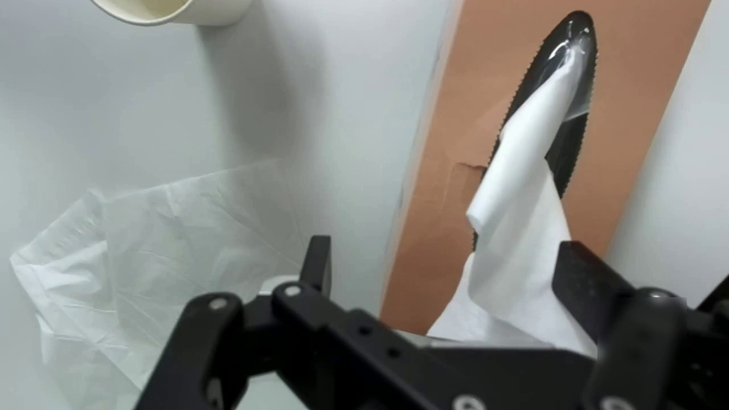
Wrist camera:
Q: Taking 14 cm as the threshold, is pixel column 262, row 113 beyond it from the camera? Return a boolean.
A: true
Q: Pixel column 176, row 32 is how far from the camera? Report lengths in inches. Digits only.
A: 13.5
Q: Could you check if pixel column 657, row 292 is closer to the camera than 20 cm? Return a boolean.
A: true
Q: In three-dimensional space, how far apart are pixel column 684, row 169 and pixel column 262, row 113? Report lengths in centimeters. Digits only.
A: 34.7
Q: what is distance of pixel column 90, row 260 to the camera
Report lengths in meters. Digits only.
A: 0.404
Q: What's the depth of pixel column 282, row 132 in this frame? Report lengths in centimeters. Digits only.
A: 35.7
